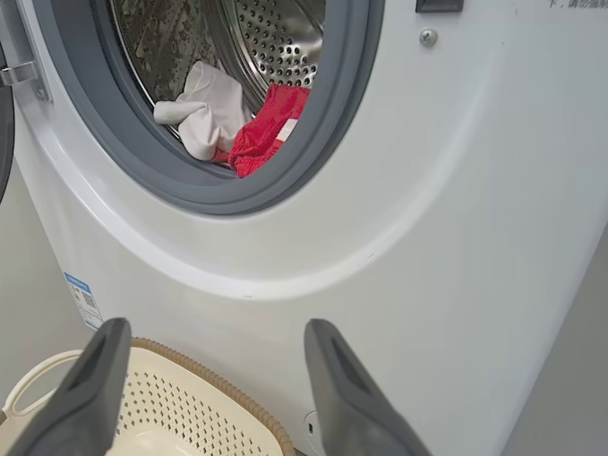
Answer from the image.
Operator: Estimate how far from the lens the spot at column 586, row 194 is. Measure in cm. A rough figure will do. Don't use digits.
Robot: twenty-four centimetres
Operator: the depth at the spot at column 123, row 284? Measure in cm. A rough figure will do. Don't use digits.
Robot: fifty-three centimetres
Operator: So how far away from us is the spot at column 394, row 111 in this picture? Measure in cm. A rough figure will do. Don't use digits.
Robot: twenty-nine centimetres
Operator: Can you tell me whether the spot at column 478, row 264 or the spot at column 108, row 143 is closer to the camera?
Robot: the spot at column 478, row 264
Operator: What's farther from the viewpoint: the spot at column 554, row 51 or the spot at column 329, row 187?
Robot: the spot at column 329, row 187
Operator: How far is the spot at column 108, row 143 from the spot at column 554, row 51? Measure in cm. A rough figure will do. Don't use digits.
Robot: thirty-eight centimetres
